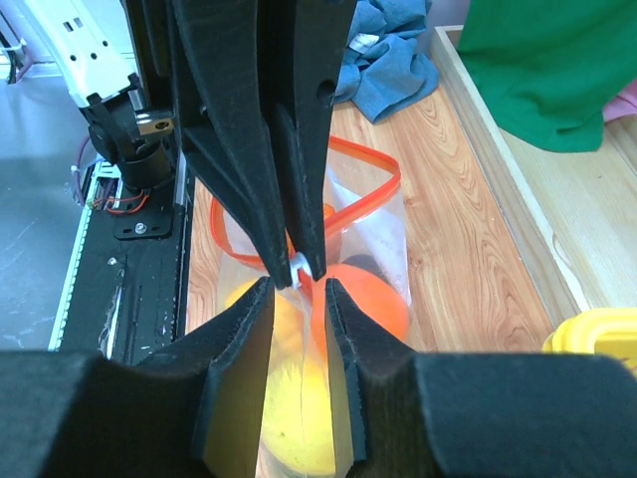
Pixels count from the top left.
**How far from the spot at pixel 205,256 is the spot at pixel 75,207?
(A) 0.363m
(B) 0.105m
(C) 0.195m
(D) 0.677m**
(C)

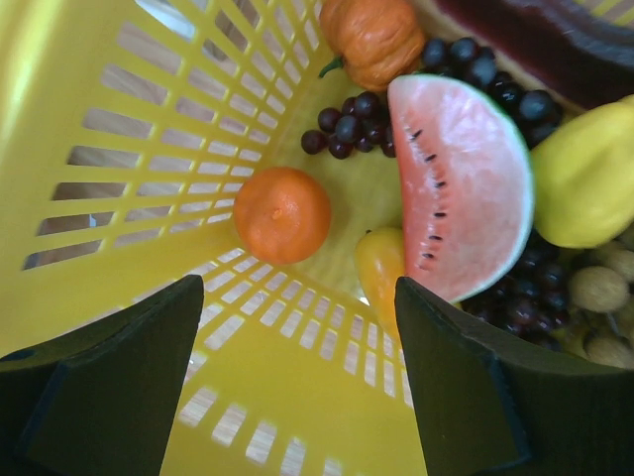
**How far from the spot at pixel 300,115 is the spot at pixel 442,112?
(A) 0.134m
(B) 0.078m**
(A)

